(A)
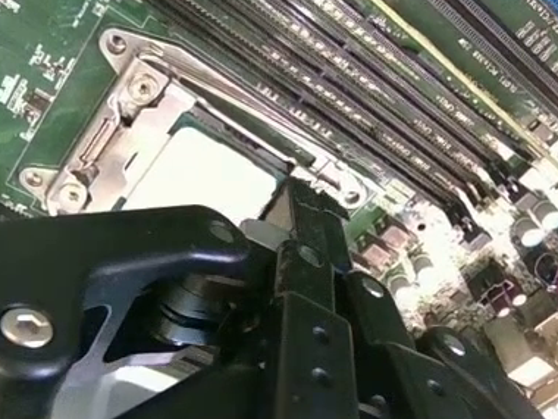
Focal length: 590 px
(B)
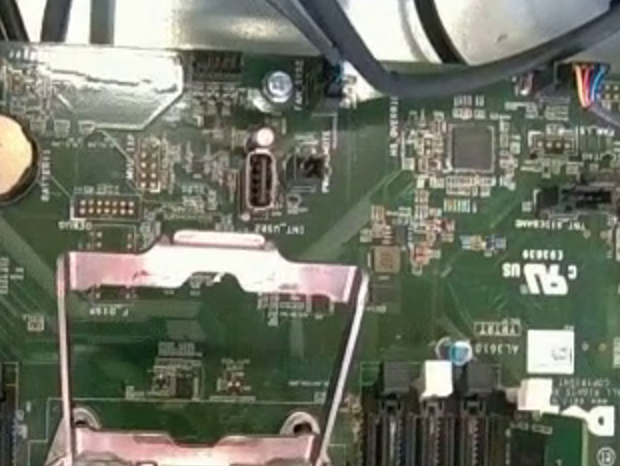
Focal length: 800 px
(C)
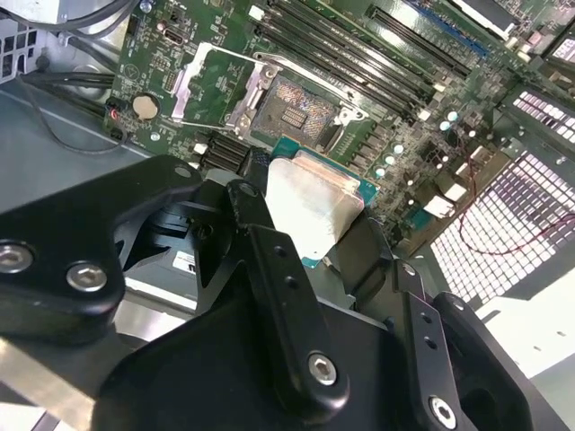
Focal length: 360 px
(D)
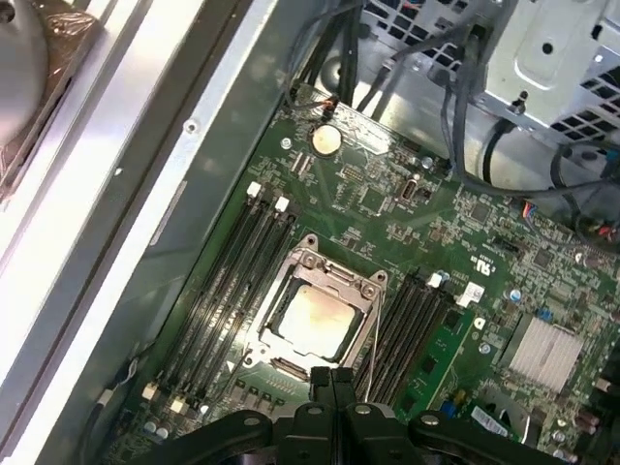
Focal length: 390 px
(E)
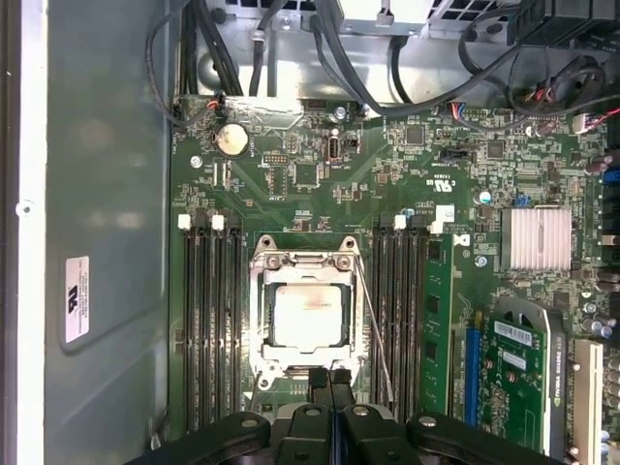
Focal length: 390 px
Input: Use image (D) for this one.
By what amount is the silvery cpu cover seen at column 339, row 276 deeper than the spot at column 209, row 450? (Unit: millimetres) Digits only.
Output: 170
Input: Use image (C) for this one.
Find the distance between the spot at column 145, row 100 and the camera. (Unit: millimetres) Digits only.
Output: 289
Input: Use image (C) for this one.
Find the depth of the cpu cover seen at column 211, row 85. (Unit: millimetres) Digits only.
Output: 287
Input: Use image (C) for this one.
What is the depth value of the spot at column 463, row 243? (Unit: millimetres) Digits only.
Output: 294
